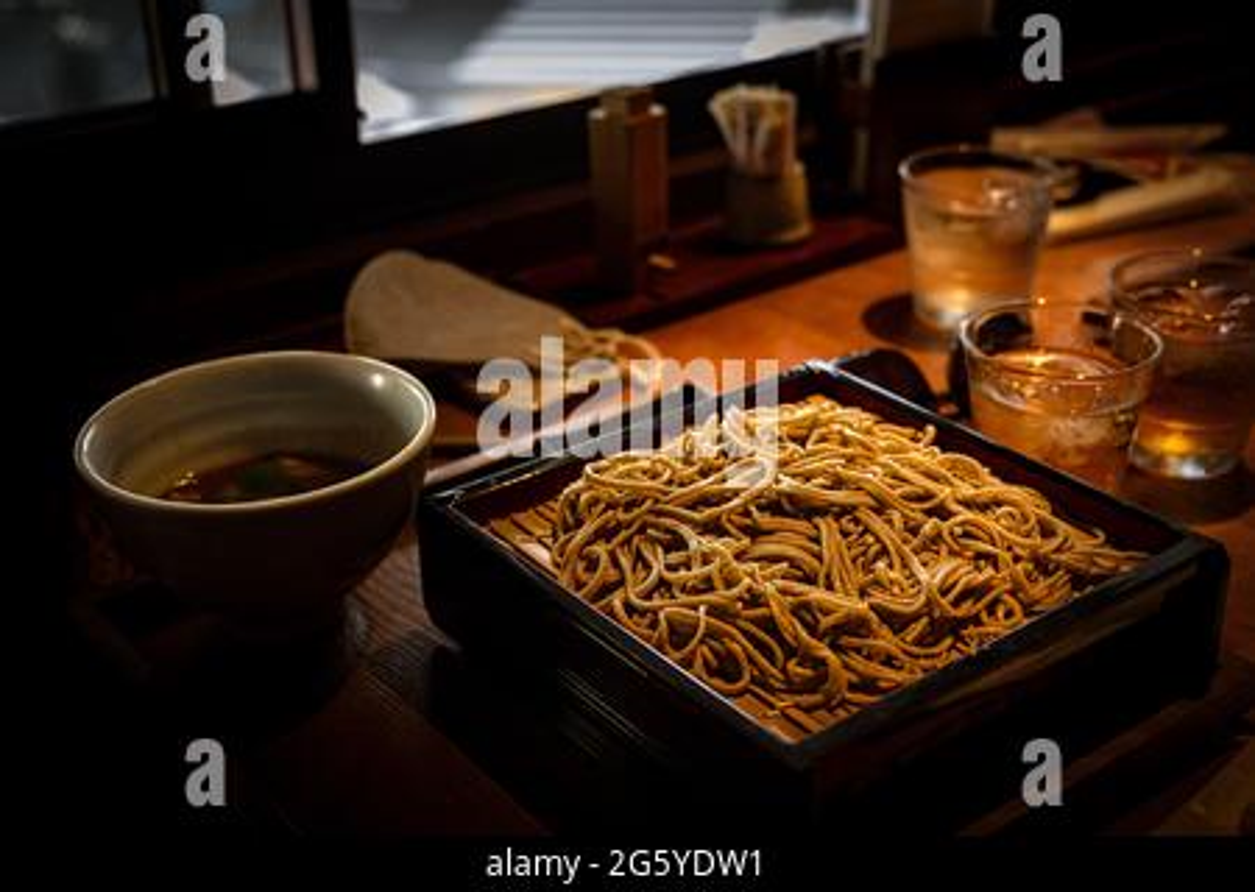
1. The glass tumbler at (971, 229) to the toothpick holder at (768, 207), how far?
about 0.158m
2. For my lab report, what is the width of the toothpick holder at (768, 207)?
about 0.043m
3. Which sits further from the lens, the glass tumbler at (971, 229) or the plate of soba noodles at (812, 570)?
the glass tumbler
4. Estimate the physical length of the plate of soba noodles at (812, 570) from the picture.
about 0.281m
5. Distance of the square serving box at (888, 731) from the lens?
about 0.695m
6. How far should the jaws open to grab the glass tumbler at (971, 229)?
about 0.067m
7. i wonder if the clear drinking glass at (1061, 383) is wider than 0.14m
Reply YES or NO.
NO
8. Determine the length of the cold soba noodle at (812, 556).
about 0.225m
